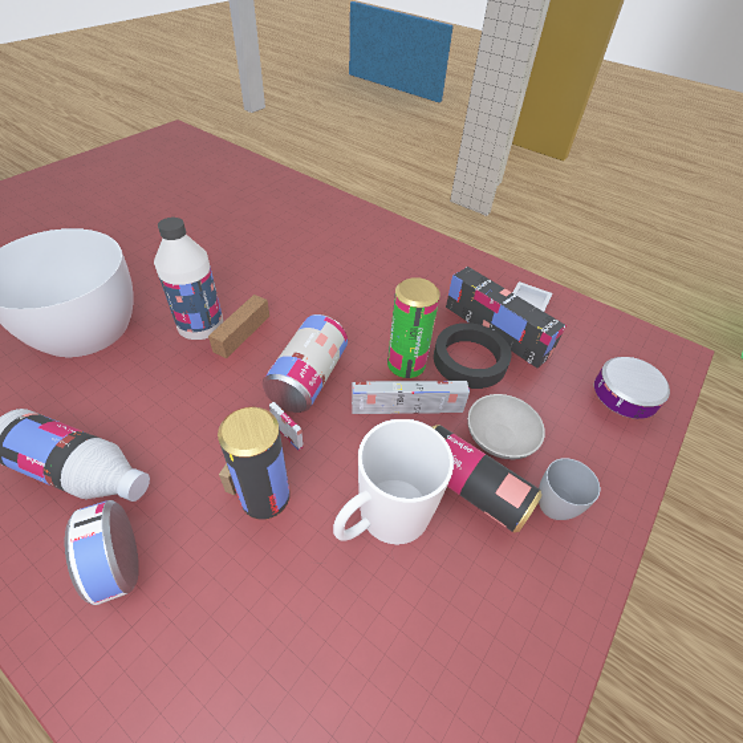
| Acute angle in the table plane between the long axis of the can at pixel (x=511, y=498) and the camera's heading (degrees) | 55 |
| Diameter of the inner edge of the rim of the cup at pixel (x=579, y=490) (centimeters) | 5.2 |
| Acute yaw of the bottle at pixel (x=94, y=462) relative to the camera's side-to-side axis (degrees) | 21 |
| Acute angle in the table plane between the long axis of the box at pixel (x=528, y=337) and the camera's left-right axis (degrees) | 47 |
